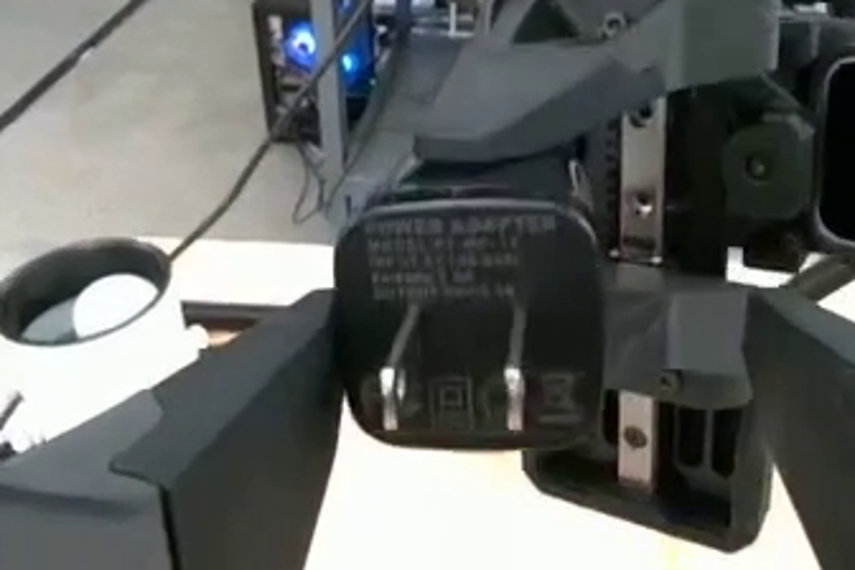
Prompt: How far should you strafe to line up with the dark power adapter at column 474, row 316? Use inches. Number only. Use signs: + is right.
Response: -0.4

